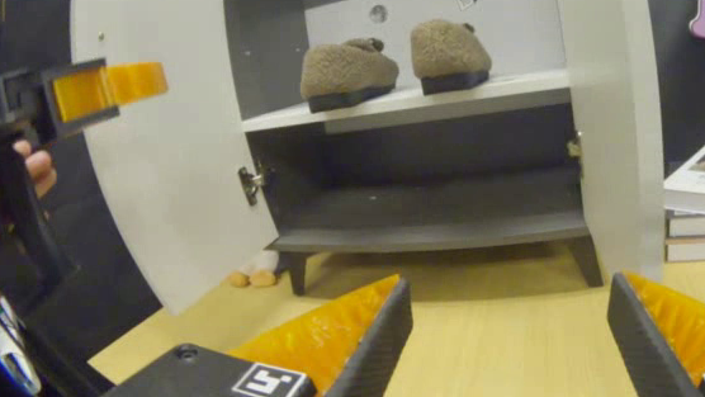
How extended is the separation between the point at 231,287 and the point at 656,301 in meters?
0.788

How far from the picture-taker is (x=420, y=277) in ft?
2.187

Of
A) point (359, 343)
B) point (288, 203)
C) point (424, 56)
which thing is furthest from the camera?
point (288, 203)

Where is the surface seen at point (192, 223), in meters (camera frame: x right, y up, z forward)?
(-0.215, -0.046, 0.502)

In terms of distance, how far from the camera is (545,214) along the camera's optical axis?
0.489 meters

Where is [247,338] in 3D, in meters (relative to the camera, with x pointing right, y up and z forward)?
(-0.188, -0.254, 0.608)

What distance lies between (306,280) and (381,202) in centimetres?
22.9

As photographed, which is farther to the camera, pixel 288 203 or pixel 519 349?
pixel 288 203

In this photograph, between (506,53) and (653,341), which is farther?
(506,53)

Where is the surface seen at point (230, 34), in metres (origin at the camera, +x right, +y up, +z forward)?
(-0.209, 0.262, 0.565)

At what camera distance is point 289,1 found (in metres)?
0.705

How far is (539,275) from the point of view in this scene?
563 mm

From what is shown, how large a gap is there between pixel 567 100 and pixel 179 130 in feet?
2.062

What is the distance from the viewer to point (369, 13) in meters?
0.705

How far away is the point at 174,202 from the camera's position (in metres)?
0.478

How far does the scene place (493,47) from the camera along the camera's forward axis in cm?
63.6

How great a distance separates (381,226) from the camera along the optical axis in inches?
23.76

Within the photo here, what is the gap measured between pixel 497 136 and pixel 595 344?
46.1 cm

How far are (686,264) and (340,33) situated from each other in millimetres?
793

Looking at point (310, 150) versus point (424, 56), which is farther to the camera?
point (310, 150)

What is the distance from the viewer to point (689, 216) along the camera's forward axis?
477 mm

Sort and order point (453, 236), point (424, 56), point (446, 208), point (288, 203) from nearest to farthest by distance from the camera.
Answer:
1. point (424, 56)
2. point (453, 236)
3. point (446, 208)
4. point (288, 203)

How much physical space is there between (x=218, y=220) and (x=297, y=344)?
0.462m
